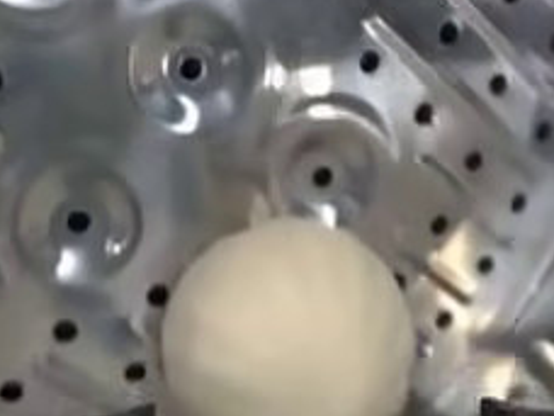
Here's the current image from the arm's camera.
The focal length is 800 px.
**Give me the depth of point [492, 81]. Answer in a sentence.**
It's about 0.247 meters away.

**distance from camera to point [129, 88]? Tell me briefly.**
Depth: 0.213 meters.

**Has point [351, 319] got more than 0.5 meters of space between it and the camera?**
no

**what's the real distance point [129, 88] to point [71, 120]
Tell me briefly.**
approx 0.017 meters

